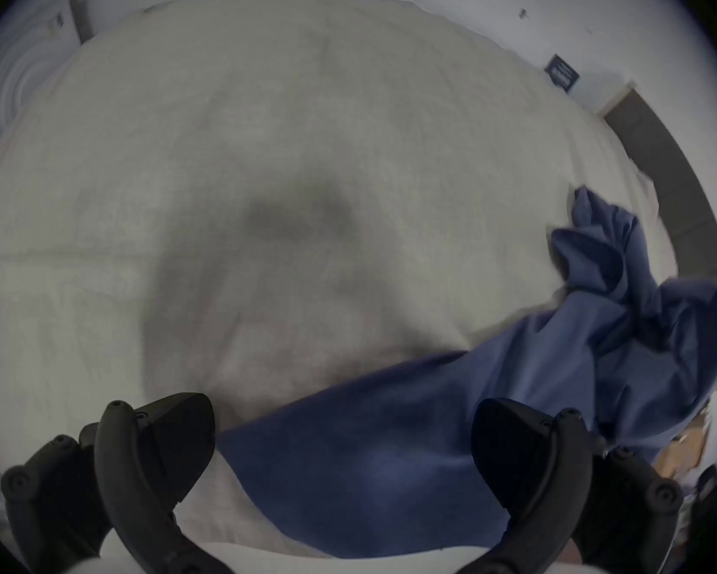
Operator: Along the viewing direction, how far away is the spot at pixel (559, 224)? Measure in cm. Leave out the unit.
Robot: 16
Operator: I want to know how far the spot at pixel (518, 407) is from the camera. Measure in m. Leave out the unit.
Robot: 0.07
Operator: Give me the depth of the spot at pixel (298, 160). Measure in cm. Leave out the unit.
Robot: 11
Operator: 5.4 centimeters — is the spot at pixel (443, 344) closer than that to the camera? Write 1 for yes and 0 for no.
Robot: 0
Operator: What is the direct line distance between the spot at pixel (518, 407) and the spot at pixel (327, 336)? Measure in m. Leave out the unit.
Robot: 0.08
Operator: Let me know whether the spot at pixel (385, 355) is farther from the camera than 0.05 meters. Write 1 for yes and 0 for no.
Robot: 1
